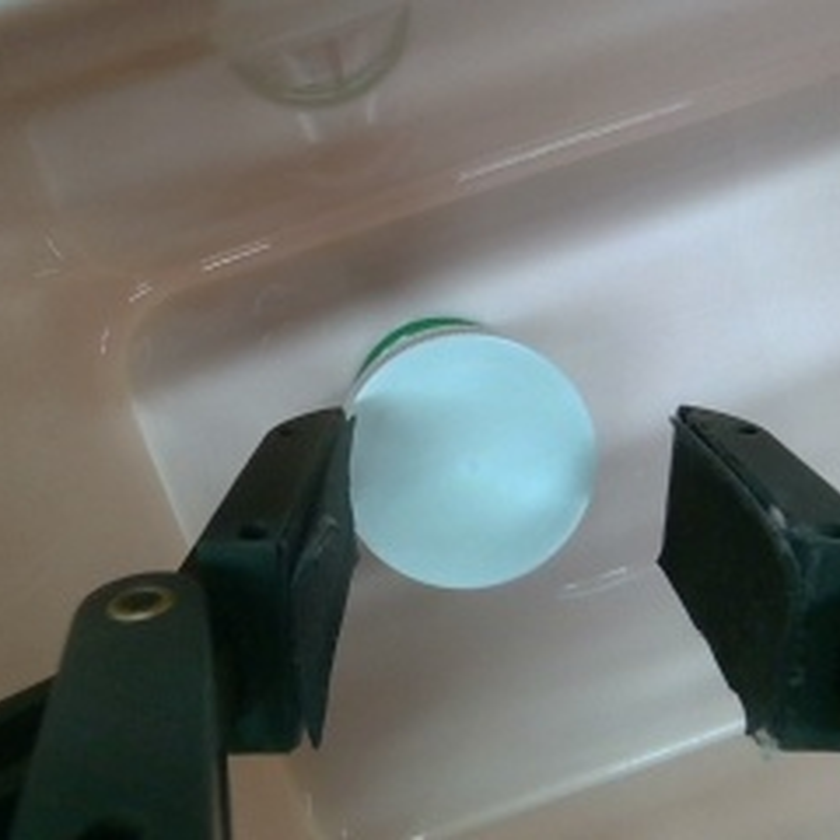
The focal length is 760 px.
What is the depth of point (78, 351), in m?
0.16
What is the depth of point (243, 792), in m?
0.18
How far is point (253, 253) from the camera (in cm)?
15.9
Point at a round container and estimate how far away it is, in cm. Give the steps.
Position in the image: (477, 442)
Opposite edges: (470, 323), (470, 586)
Apparent size = 586 − 323 = 263 px
Real size ≈ 3.3 cm
Distance = focal length × real size ÷ apparent size = 760 × 3.3 ÷ 263 = 9.5 cm
